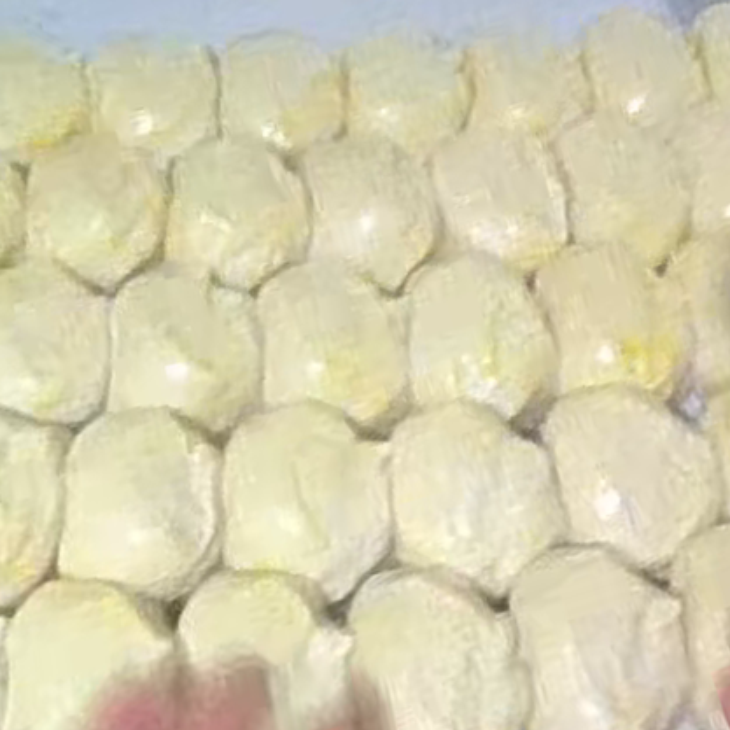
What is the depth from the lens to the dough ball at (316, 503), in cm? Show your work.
Edge pixels: (328, 407), (328, 602)
True size parallel to the image plane ≈ 5.9 cm
Apparent size = 602 - 407 = 195 px
Focal length ≈ 1260 px
Depth = focal length × true size / apparent size = 1260 × 5.9 / 195 = 38.1 cm
